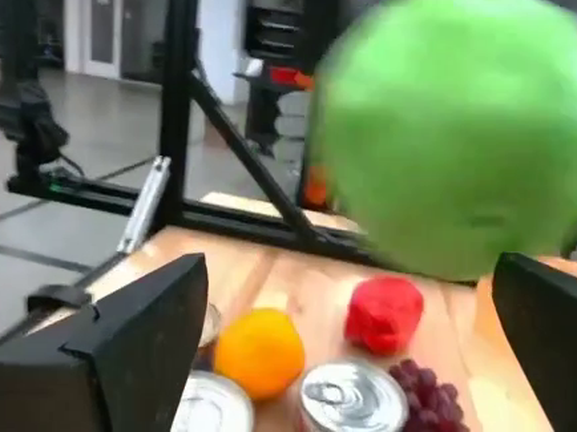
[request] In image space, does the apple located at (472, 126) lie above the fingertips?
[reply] yes
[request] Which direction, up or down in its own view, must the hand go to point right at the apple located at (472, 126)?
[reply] up
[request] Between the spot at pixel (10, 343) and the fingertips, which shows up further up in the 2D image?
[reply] the fingertips
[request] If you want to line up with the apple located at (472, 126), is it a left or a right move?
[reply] right
